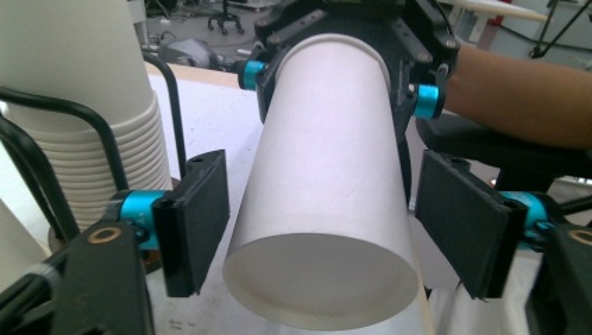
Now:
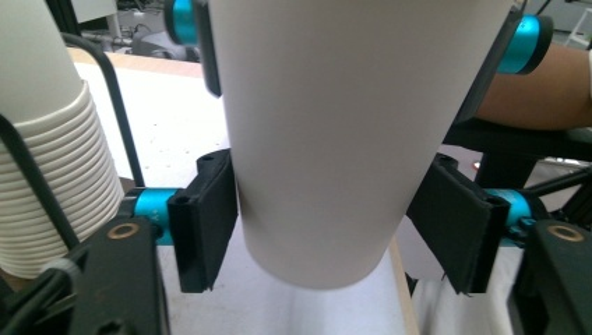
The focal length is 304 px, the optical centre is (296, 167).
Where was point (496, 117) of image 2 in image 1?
[514, 135]
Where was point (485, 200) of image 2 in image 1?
[502, 203]
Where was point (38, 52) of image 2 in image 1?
[128, 69]
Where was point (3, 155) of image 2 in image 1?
[95, 152]
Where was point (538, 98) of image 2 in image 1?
[556, 117]
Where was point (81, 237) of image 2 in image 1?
hidden
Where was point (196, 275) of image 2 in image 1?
on the gripper
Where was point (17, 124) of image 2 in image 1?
[109, 127]
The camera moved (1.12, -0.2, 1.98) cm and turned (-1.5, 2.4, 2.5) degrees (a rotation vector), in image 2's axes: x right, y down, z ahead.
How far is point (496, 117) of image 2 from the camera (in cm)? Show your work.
Same point in image 1: (514, 135)
Lens distortion: small
Without the rotation = (514, 135) rotated by (1.5, -2.4, -2.5) degrees = (494, 119)
Disparity in x = 494 - 496 = -2 px, too small to triangulate
Depth by eye ≈ 31.5 cm
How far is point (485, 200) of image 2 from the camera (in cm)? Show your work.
Same point in image 1: (502, 203)
Lens distortion: small
Without the rotation = (502, 203) rotated by (1.5, -2.4, -2.5) degrees = (485, 186)
Disparity in y = 186 - 200 = -14 px
Pixels from centre = 186 - 167 = 19 px
Depth = (focal length · move down - pixels from centre · move ahead) / disparity = (304 · (-0.2) - 19 · 1.98) / (-14) = (-60.8 - 37.62) / (-14) = -98.42 / (-14) = 7.0 cm
